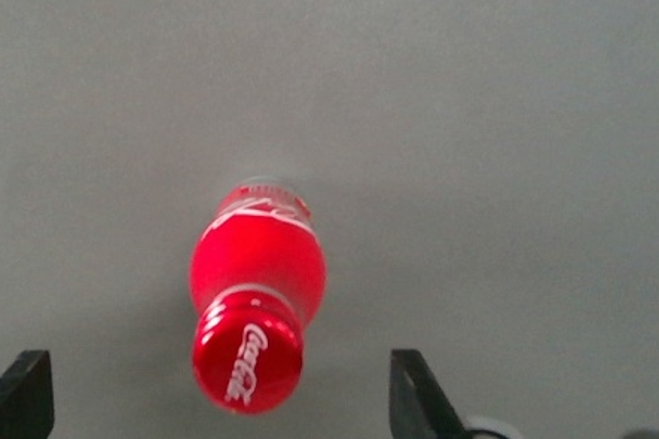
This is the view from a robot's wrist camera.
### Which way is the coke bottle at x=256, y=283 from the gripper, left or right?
Relative to the end effector, the coke bottle at x=256, y=283 falls on the right.

